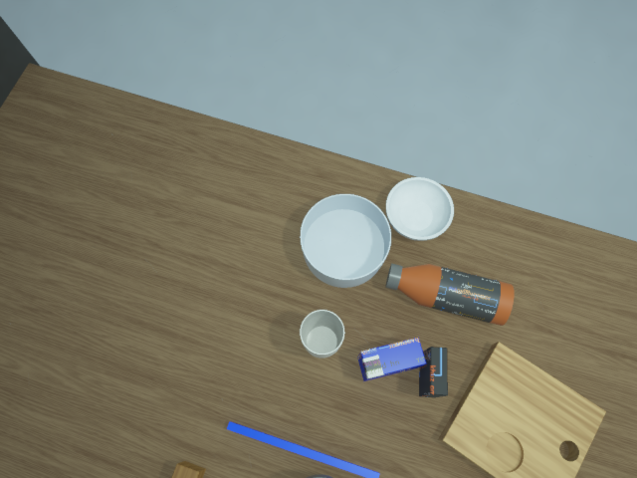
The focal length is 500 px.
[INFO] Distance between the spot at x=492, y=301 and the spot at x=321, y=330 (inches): 7.8 inches
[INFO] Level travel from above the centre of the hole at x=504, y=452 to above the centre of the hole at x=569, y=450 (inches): 2.7 inches
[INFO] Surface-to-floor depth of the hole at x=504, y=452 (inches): 0.3 inches
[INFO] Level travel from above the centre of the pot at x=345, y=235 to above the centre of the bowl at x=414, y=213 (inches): 4.1 inches
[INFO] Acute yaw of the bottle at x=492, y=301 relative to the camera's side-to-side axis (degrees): 15°
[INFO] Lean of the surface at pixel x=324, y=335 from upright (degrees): 90°
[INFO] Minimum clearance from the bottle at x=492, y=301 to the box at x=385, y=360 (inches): 1.7 inches
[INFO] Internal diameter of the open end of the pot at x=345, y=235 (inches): 4.1 inches
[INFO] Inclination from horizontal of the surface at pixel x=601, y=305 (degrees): 0°
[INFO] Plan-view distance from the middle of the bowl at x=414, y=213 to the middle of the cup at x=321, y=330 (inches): 8.0 inches
